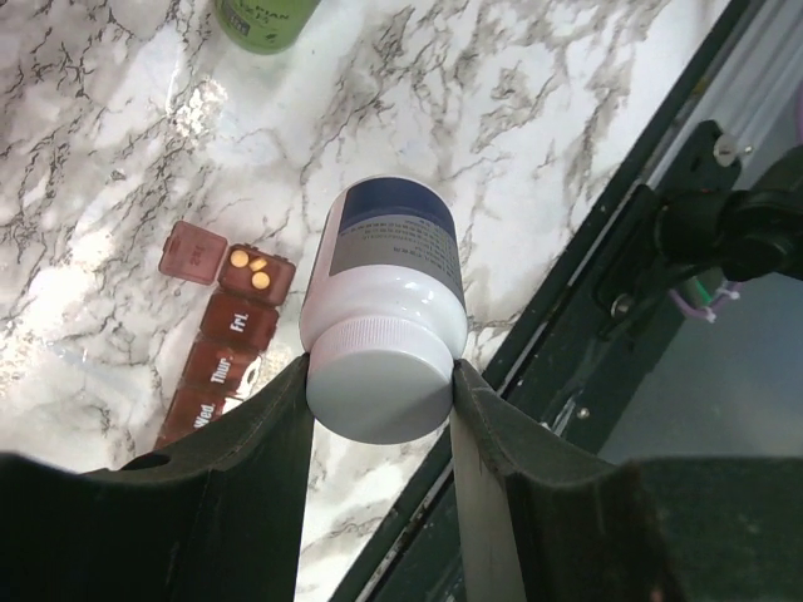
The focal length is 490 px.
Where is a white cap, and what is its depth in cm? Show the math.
Pixel: (380, 370)
Edges: (309, 375), (451, 384)
Apparent span = √((451 - 309)² + (384 - 375)²) = 142 px
Physical span ≈ 3.6 cm
Distance = focal length × physical span / apparent span = 490 × 3.6 / 142 = 12.4 cm
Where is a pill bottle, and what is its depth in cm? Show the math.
Pixel: (383, 312)
Edges: (300, 319), (464, 302)
Apparent span = √((464 - 300)² + (319 - 302)²) = 165 px
Physical span ≈ 4.7 cm
Distance = focal length × physical span / apparent span = 490 × 4.7 / 165 = 14.0 cm
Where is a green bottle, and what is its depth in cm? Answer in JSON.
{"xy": [266, 25], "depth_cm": 24.0}
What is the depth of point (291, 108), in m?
0.296
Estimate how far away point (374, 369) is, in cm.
12.1
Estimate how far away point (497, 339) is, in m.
0.387
